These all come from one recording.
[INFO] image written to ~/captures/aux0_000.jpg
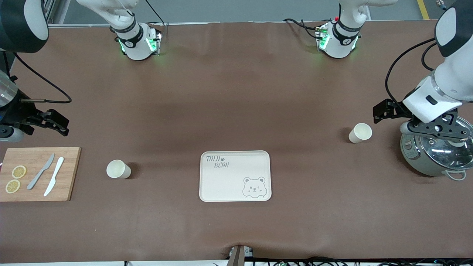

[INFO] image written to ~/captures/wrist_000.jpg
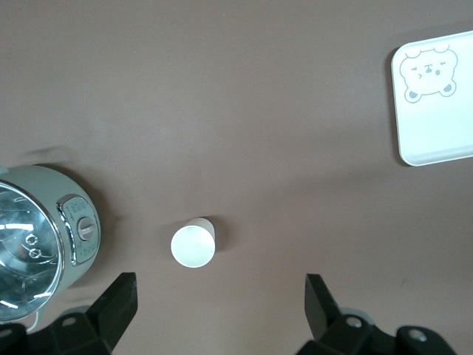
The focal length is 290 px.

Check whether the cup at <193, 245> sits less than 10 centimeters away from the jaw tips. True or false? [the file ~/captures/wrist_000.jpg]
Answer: false
